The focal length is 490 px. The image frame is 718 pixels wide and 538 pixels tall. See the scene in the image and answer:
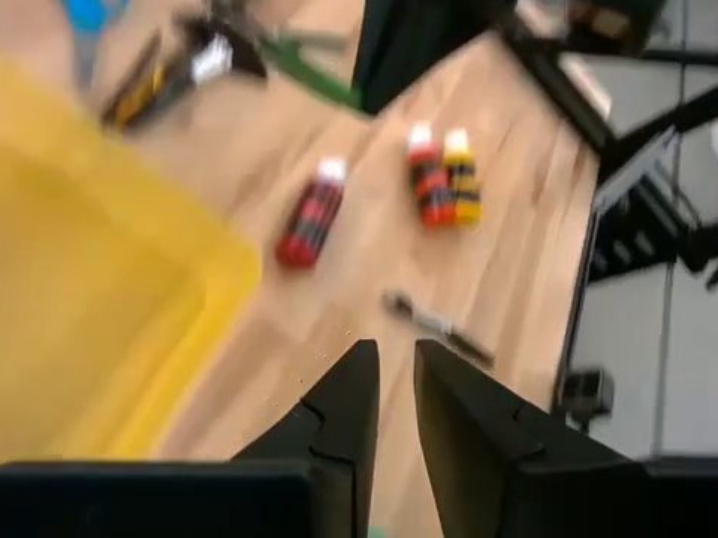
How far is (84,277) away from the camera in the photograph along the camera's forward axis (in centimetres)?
29.1

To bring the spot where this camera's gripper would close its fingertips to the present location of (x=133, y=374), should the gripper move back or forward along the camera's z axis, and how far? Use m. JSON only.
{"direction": "forward", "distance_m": 0.181}

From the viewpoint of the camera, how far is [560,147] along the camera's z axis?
0.70m

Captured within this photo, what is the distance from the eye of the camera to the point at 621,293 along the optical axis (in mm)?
2348

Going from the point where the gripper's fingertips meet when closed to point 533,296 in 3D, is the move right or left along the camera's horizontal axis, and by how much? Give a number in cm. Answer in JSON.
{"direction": "right", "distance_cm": 18.8}

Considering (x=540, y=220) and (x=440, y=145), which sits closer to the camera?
(x=440, y=145)

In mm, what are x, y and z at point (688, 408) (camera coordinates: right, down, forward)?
(1631, 693, 2384)

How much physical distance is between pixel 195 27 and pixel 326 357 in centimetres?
28.7

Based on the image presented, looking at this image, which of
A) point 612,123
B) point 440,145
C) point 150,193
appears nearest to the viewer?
point 150,193

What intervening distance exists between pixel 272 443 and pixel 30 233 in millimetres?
289

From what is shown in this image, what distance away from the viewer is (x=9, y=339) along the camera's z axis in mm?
260

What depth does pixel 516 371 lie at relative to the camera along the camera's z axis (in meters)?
0.49

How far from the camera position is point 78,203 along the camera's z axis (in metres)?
0.30

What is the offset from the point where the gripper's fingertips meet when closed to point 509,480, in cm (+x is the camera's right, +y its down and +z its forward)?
(0.9, 0.5, -5.2)

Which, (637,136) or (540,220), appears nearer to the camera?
(540,220)

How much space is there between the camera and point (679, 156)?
3290 millimetres

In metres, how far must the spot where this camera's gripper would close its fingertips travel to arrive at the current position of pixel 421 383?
0.01

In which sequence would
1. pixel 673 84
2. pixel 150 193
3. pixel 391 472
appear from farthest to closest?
pixel 673 84 → pixel 391 472 → pixel 150 193

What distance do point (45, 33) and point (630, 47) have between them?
353 millimetres

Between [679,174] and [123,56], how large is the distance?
3.68 m

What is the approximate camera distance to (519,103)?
0.67 metres

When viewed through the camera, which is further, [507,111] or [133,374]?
[507,111]

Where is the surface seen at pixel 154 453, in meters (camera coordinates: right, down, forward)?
(-0.122, 0.111, 0.286)

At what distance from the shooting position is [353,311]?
40.1cm

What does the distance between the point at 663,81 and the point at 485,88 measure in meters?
3.65

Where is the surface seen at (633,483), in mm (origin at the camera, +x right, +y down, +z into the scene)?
(21, 16, 36)

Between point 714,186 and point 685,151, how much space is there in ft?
1.26
